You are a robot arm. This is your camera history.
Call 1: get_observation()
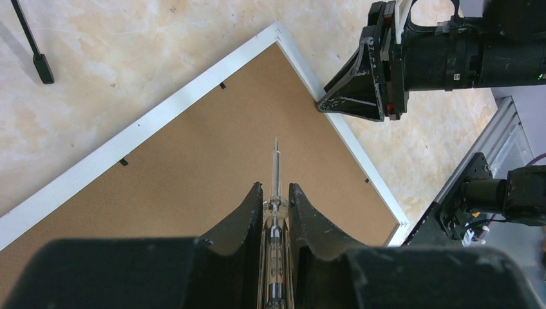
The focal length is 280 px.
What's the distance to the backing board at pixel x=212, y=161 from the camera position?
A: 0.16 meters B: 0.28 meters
B
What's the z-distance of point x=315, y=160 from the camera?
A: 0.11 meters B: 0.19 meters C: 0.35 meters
C
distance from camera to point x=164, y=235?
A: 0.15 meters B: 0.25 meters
B
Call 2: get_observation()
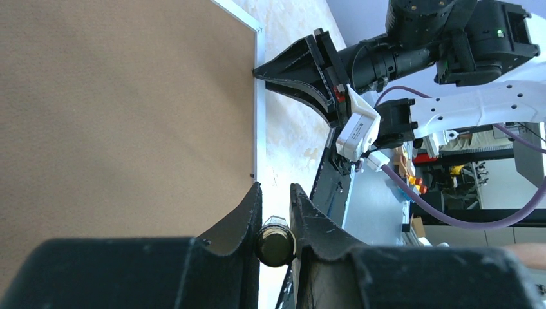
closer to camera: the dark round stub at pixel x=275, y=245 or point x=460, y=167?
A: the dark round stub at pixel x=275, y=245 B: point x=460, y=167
A
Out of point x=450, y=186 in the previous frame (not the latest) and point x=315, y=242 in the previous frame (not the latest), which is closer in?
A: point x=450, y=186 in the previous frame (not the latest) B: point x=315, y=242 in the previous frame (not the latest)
B
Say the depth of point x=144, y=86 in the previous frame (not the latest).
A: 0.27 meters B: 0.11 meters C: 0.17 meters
A
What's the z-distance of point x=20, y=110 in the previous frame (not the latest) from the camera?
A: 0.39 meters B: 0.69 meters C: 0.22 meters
C
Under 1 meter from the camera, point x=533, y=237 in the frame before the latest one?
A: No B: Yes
B
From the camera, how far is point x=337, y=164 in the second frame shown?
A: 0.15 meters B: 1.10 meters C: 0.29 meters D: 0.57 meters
D
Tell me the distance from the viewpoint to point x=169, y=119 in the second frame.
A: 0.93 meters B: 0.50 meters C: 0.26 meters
C
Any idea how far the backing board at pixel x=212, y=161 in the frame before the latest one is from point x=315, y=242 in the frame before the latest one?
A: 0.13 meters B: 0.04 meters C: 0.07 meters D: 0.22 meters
D
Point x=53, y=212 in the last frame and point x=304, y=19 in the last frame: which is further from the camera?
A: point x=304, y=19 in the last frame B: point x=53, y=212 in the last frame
A
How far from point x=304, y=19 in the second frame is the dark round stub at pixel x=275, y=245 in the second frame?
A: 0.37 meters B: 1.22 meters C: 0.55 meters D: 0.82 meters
C
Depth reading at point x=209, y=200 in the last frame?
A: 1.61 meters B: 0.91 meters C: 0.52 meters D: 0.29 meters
D
